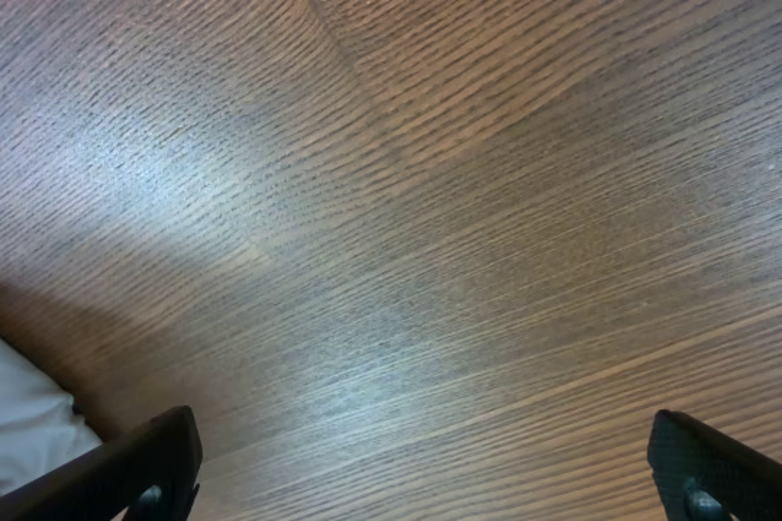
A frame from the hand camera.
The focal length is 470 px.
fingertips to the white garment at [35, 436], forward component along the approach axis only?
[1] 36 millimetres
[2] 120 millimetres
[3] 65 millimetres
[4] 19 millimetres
[2]
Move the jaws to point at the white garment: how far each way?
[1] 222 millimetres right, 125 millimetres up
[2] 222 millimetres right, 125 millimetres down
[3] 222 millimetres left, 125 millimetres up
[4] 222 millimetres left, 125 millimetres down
[4]
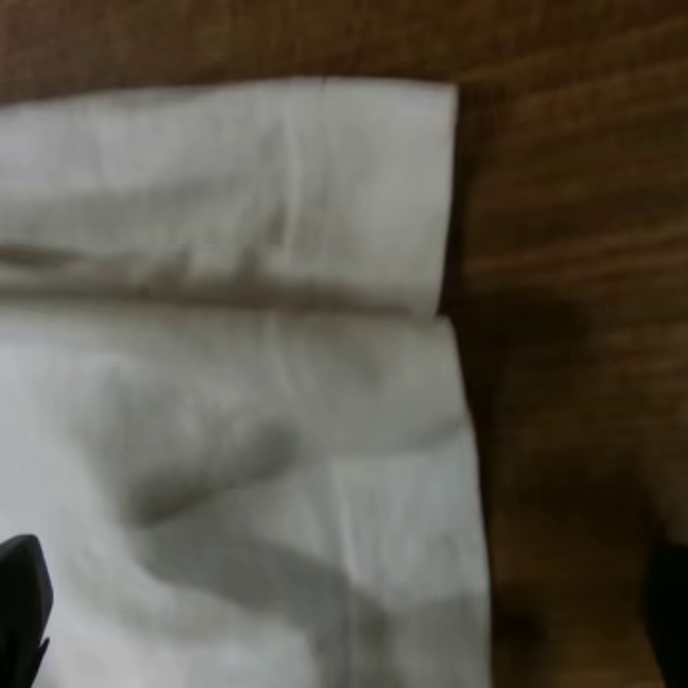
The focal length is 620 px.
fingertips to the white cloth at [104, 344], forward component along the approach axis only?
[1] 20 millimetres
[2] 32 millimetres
[2]
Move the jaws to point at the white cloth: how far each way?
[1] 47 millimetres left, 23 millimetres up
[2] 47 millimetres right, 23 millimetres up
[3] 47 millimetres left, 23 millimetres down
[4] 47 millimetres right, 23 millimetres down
[1]
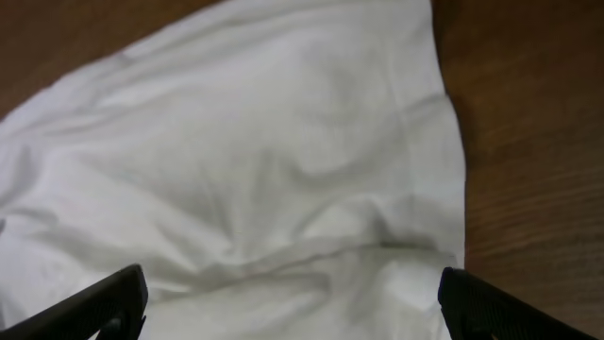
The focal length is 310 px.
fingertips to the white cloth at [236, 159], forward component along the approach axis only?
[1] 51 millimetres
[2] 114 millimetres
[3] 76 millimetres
[2]
